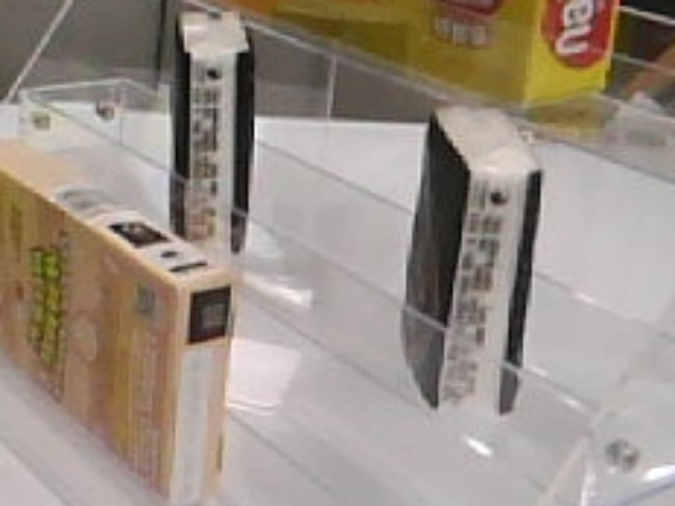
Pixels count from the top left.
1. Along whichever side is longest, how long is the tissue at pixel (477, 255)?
3.2 inches
